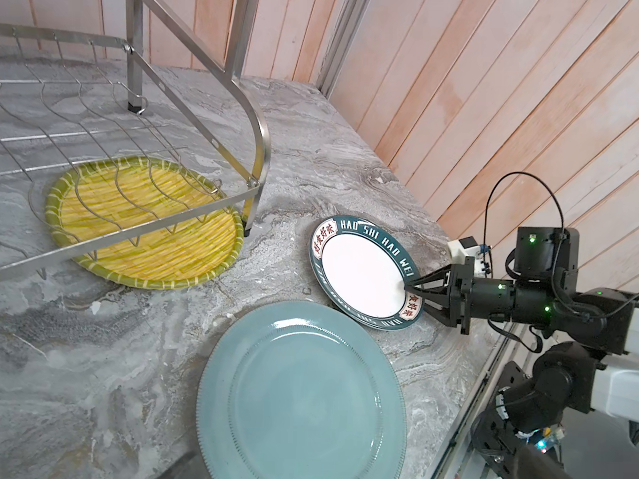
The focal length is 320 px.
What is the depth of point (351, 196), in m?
0.601
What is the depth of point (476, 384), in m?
0.488
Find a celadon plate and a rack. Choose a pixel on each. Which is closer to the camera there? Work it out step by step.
Celadon plate: at (301, 411), depth ≈ 32.4 cm
Rack: at (26, 112), depth ≈ 36.1 cm
Depths: 32.4 < 36.1
Closer to the camera: celadon plate
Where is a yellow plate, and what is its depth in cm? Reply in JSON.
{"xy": [179, 258], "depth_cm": 34.3}
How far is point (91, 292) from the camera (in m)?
0.295
